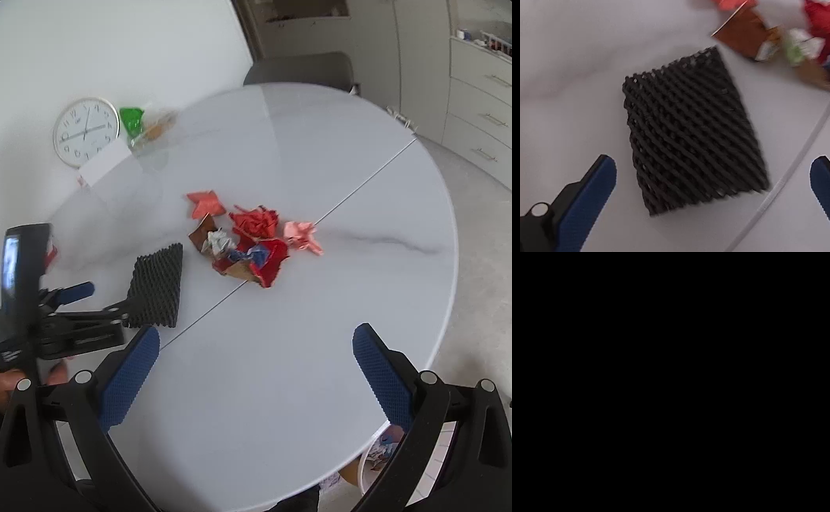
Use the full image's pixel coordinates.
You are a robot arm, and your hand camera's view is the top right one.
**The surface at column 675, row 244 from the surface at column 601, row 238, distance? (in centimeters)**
~6.2 centimeters

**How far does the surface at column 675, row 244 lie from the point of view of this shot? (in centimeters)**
It's about 17.4 centimeters away.

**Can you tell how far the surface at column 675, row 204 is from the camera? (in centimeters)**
That's 16.5 centimeters.

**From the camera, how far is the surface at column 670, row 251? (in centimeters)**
About 17.3 centimeters.

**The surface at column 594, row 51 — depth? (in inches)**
Depth: 9.6 inches.

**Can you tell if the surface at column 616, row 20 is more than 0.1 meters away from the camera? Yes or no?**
Yes

